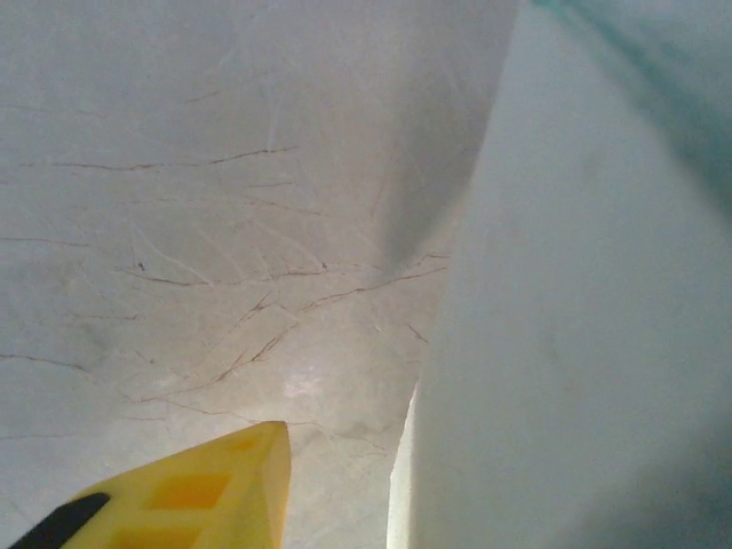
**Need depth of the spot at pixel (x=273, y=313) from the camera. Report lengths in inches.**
3.9 in.

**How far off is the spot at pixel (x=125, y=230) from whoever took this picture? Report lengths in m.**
0.087 m.

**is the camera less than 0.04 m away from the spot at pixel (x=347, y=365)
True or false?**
False.

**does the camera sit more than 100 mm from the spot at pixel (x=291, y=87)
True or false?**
False.

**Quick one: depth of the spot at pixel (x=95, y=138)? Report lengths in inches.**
3.2 in.

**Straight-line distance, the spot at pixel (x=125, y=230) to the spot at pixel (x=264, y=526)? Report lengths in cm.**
6.0 cm.

